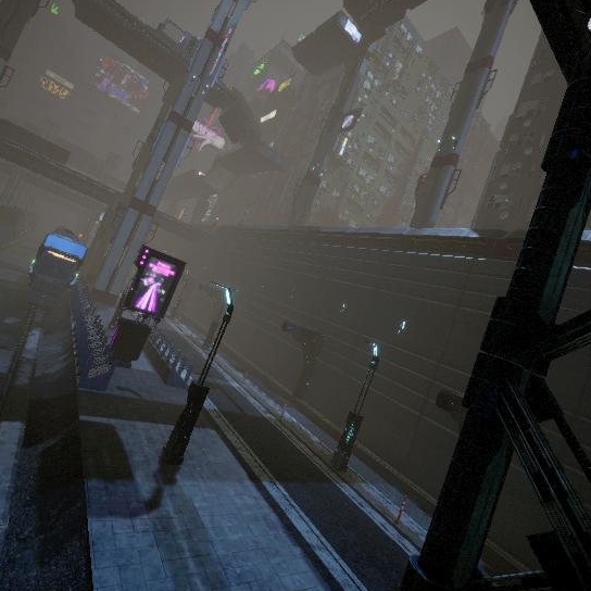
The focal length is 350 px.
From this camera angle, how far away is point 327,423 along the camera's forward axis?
71.9ft

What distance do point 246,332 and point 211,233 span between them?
29.8m

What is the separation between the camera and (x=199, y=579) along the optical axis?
730 cm

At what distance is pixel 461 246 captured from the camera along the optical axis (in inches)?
779

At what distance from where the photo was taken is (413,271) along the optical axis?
21301 mm

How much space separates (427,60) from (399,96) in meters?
10.9

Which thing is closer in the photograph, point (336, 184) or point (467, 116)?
point (467, 116)

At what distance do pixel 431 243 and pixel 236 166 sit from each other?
162ft

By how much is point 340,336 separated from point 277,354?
744cm

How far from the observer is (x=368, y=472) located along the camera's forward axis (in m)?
16.5

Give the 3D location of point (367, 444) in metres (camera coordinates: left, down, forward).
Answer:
(-4.16, 8.53, 20.19)

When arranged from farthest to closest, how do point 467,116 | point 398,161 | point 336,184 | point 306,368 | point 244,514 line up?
point 398,161 → point 336,184 → point 467,116 → point 306,368 → point 244,514

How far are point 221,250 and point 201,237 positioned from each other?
9508 mm

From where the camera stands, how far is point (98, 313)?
1099 inches

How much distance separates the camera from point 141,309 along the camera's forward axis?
58.8ft

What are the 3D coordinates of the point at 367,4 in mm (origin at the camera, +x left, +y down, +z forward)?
(-8132, -32754, 37645)

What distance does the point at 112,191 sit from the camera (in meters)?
46.5

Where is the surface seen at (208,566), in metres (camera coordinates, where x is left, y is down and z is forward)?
(1.86, 5.76, 7.70)

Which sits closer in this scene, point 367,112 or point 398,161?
point 367,112

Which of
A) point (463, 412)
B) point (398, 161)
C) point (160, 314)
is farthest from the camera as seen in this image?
point (398, 161)

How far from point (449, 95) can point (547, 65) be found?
148 ft

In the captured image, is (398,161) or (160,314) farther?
(398,161)

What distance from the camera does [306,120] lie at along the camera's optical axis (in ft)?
206
